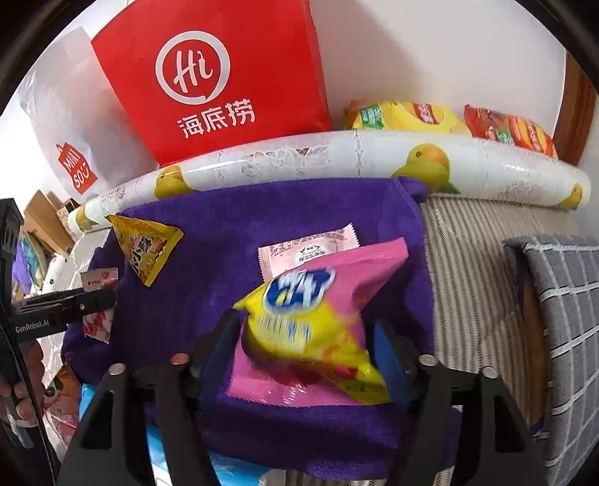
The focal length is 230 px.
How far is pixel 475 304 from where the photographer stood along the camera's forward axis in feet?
0.468

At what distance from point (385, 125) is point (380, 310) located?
19.6 centimetres

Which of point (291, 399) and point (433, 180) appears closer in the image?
point (291, 399)

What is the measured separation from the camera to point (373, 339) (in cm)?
9.3

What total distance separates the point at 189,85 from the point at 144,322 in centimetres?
23.4

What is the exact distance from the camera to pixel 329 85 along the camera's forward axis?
254 millimetres

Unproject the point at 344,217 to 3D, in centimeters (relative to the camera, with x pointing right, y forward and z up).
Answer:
(3.3, 18.6, 3.1)

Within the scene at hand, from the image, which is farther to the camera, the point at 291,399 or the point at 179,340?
the point at 179,340

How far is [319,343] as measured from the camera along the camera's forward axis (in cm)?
8.3

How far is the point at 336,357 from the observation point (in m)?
0.086

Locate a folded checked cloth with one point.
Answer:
[569,318]

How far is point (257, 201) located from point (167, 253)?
0.114 meters

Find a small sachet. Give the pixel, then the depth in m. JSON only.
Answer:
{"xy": [311, 251], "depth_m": 0.167}

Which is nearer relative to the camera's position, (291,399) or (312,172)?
(291,399)

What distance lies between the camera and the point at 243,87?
0.166m

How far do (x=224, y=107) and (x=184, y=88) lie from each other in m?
0.050

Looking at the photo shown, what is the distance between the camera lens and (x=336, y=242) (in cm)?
17.1

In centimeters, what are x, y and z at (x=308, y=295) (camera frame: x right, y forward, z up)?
(0.2, 8.9, -1.6)

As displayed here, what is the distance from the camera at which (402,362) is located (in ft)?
0.230
